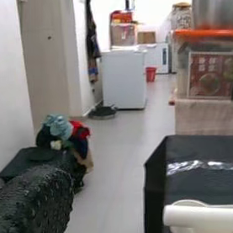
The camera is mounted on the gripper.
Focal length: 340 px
Judging by eye, point (183, 82) is 1.3 metres from the camera.
The storage box at (222, 61) is at a depth of 1.3 metres.
Between point (0, 231) and point (220, 193), the nearer to the camera turns out to be point (0, 231).
Point (210, 66) is at a depth of 1.3 metres.
From the lens, point (61, 223) is about 0.1 metres away.
The Euclidean distance from point (197, 51) to the storage box at (222, 61) measures 0.1 metres.
